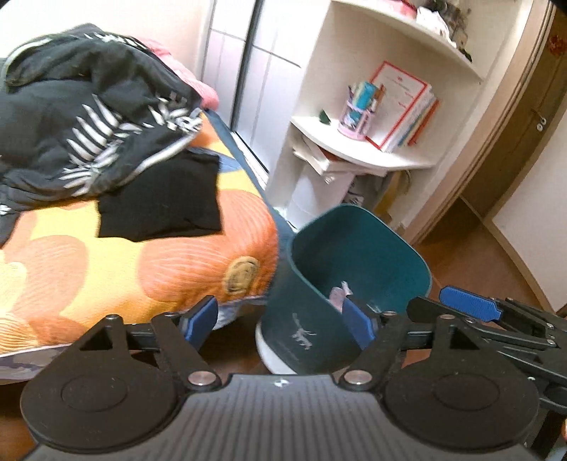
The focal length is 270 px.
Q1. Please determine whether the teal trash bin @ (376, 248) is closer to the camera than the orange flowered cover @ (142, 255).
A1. nope

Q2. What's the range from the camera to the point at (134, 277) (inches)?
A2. That's 13.7 inches.

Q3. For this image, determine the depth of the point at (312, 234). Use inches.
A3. It's roughly 17.9 inches from the lens.

